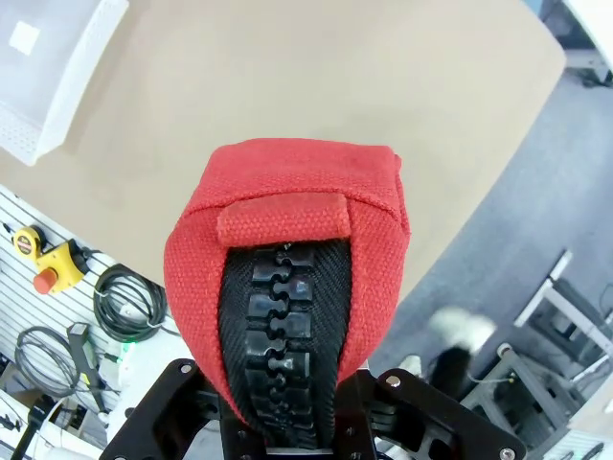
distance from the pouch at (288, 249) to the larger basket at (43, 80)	0.451 m
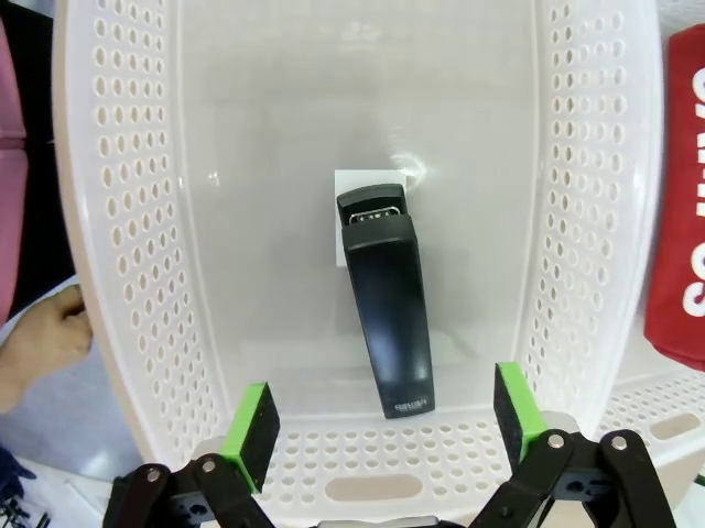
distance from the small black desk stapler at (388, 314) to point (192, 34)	0.161 m
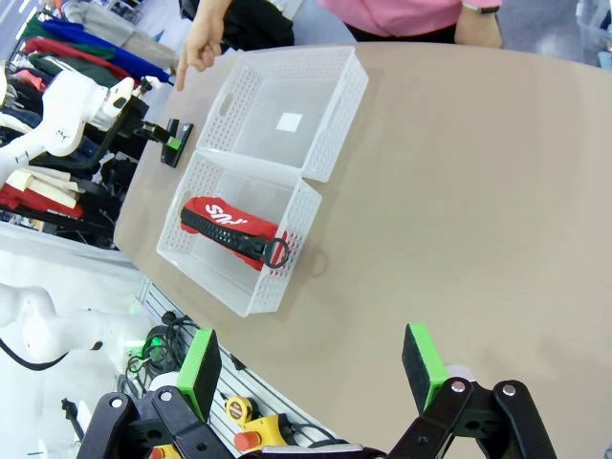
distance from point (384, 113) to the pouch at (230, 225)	0.286 m
